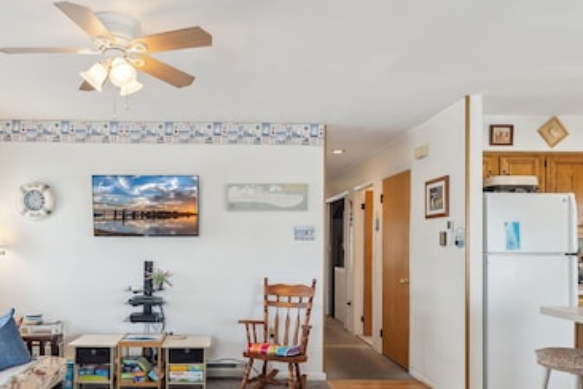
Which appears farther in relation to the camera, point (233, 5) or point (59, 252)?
point (59, 252)

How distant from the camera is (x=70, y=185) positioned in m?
4.00

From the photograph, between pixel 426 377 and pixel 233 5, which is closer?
pixel 233 5

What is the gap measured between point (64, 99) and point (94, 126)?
2.13 feet

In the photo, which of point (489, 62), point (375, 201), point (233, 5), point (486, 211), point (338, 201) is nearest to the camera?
point (233, 5)

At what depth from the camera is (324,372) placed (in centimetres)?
420

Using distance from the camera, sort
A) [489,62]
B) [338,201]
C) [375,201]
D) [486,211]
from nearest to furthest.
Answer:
1. [489,62]
2. [486,211]
3. [375,201]
4. [338,201]

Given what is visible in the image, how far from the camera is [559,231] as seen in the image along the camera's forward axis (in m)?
3.76

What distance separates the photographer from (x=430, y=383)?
13.2 ft

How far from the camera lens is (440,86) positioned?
3.56 m

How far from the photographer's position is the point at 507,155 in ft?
14.4

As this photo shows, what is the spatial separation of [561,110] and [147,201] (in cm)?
377

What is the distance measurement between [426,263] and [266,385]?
187 centimetres

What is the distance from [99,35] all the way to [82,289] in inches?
108

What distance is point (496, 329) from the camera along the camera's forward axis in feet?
11.9

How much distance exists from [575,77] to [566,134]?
117cm

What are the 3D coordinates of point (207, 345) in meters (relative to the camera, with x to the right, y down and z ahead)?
(-0.73, 1.30, 3.56)

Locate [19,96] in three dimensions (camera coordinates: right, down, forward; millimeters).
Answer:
(-2189, -783, 3343)

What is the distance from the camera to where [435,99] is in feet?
12.7

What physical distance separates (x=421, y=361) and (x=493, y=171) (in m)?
1.87

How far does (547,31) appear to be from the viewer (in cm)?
274

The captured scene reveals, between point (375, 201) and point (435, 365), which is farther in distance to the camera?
point (375, 201)

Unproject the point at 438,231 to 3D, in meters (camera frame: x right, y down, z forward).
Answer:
(1.27, 0.36, 4.11)
